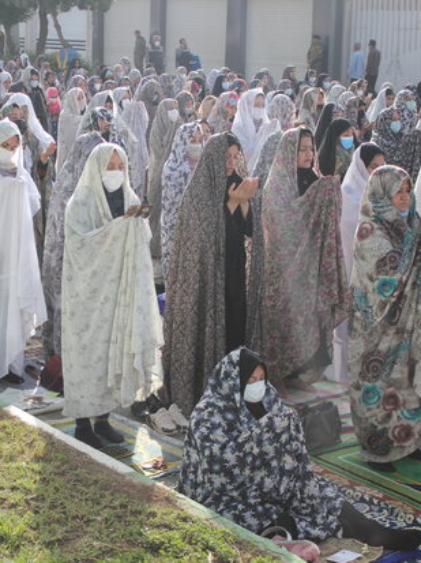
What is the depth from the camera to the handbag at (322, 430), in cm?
586.3
